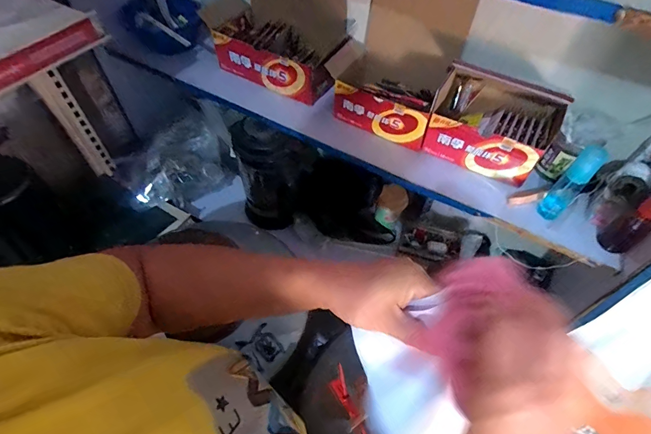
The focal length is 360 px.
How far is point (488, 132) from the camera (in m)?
0.584
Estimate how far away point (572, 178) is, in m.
0.557
